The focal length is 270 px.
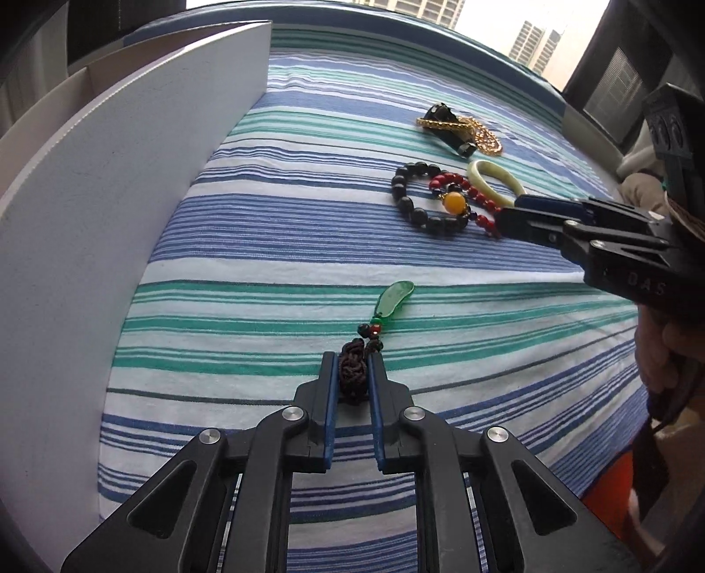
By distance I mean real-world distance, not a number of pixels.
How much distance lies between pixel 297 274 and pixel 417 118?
0.819 feet

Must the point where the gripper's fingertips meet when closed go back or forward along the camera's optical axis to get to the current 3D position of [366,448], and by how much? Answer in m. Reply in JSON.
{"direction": "back", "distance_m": 0.019}

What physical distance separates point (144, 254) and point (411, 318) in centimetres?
16.3

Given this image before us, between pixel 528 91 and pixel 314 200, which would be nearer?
pixel 314 200

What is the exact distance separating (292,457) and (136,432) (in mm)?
94

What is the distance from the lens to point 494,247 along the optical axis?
0.639 ft

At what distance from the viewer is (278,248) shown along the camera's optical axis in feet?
0.51

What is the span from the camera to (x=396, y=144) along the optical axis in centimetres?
24.0

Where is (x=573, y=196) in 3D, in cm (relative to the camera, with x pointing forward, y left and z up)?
(31.3, -36.8, 15.8)

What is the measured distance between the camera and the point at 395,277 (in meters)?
0.16

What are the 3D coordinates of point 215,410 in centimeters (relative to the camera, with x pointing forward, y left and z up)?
(10.5, 6.2, -5.4)

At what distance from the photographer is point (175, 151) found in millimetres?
130

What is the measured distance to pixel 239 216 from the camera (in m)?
0.16

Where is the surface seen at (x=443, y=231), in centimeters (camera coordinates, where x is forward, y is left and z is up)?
(18.8, -6.9, 4.5)

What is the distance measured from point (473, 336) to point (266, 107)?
297mm

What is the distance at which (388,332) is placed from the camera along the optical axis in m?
0.14

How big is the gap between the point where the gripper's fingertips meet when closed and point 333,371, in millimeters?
29

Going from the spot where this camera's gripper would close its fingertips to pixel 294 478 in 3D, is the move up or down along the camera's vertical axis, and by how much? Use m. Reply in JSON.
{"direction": "down", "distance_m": 0.048}

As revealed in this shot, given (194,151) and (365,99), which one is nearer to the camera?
(194,151)

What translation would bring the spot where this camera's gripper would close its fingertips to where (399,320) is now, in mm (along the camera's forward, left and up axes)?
(16, -27, 20)

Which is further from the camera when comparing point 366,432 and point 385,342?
point 385,342

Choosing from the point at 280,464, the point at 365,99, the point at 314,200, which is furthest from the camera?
the point at 365,99

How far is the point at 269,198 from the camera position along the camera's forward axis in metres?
0.17

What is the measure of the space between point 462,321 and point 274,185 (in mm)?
156

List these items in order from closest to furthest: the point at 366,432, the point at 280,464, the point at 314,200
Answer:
1. the point at 280,464
2. the point at 366,432
3. the point at 314,200

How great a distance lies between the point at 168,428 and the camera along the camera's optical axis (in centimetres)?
9.4

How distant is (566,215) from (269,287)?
0.20 metres
